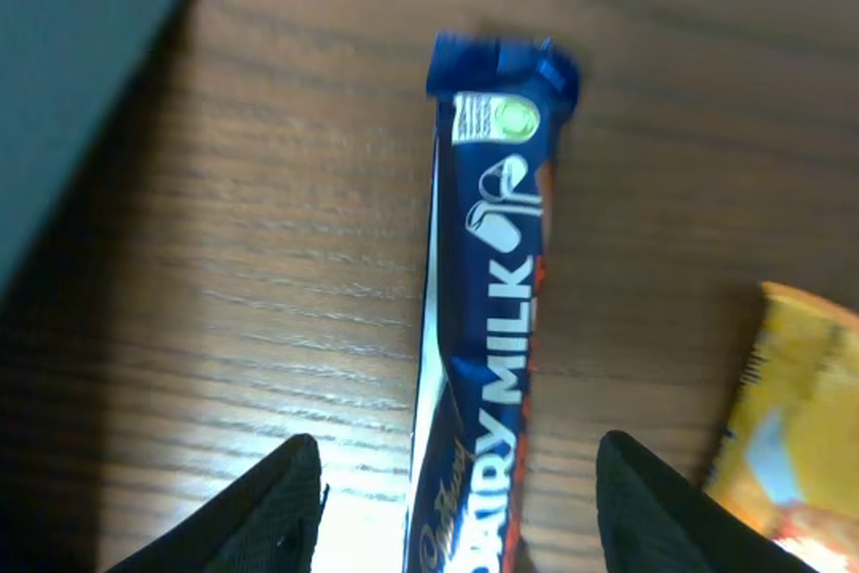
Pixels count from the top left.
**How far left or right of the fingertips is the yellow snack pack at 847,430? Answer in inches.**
My estimate is 3.3 inches right.

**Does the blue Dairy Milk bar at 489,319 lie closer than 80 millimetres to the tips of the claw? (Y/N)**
Y

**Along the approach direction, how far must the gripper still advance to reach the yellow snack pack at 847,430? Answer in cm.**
I'd say 1.5 centimetres.

